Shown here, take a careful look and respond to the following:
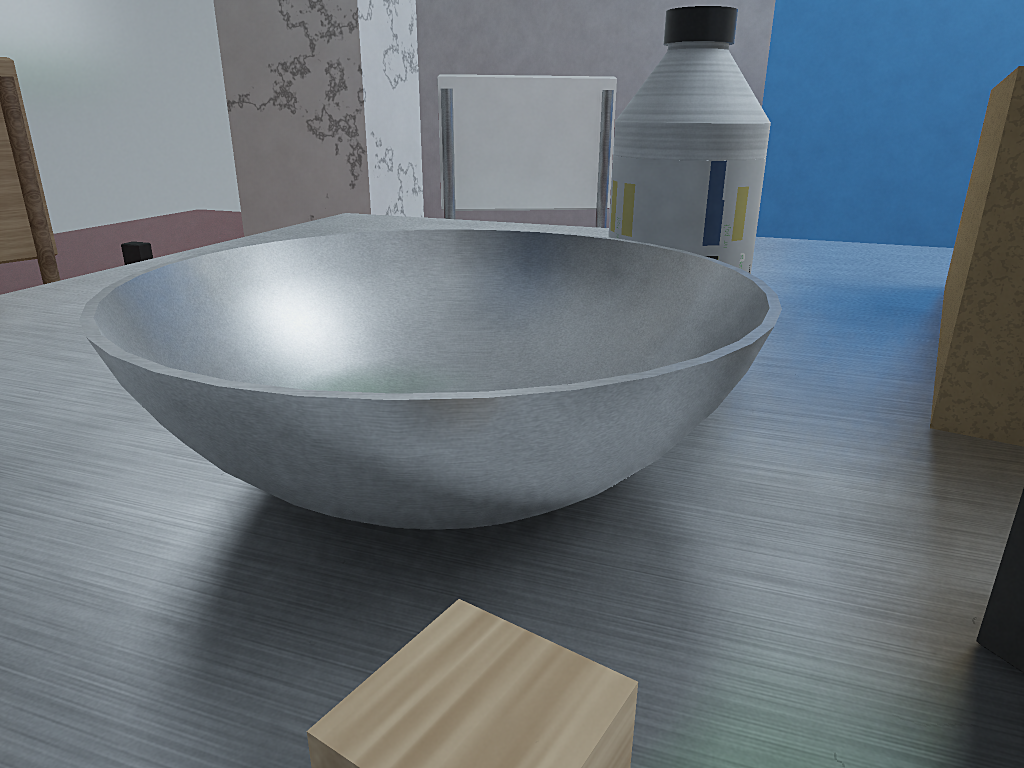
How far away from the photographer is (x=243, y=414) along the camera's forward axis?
13.1 cm

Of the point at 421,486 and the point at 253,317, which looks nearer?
the point at 421,486

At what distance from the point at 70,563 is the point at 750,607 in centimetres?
16.6

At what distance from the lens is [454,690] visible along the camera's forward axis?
97 mm

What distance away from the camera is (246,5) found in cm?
132.2

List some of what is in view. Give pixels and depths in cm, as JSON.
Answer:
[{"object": "bottle", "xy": [692, 146], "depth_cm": 28.9}]

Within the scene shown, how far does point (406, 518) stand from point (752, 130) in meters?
0.228

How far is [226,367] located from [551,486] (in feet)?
0.438

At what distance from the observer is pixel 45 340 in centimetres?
34.3

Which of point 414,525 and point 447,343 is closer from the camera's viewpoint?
point 414,525

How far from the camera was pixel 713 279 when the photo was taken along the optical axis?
234 mm

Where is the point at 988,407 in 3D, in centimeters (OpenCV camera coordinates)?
(16.5, 0.8, 24.3)

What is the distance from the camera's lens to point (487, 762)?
8.6 centimetres

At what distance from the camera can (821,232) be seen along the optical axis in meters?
1.864

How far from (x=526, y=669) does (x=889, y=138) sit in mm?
1999

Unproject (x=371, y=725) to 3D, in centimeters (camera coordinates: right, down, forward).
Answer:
(-1.8, 4.4, 9.1)

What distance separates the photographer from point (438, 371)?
0.919 feet

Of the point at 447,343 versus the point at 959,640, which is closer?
the point at 959,640
